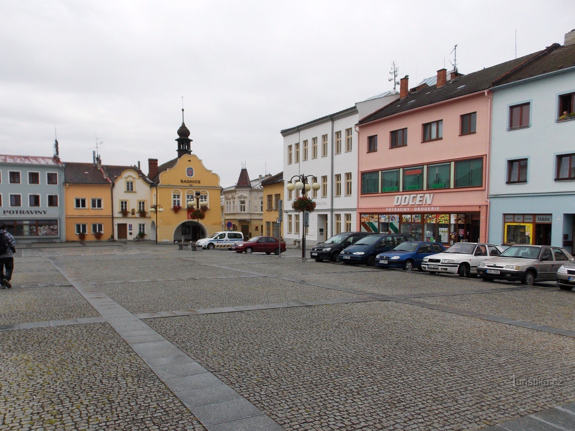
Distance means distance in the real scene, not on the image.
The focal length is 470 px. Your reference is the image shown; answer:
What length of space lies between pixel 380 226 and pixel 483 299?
22.9 metres

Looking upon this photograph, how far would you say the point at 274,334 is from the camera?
25.1ft

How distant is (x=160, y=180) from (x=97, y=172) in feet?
28.0

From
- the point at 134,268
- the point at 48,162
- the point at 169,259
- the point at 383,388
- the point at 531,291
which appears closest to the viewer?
the point at 383,388

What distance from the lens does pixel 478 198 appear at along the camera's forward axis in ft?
87.4

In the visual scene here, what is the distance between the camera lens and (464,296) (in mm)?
12374

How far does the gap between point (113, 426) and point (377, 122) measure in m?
33.0

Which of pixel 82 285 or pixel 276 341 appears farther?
pixel 82 285

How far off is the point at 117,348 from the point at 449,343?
496cm

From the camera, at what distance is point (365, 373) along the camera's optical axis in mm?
5619

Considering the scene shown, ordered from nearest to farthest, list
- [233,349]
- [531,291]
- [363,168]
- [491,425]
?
[491,425]
[233,349]
[531,291]
[363,168]

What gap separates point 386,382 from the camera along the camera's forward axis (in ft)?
17.4

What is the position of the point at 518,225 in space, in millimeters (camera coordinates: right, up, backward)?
(12247, -521, -24309)

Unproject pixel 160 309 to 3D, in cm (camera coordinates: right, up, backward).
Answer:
(-268, -199, -991)

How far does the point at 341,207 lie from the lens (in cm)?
3920

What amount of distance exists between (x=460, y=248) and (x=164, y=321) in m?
14.1

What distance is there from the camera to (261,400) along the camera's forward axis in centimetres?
477

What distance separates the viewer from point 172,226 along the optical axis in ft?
202

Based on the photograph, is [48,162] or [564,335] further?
[48,162]

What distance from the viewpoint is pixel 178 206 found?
6195cm

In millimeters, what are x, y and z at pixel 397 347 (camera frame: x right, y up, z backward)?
(1639, -1956, -6873)

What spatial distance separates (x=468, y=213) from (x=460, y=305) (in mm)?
18051

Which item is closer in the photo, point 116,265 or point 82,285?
point 82,285
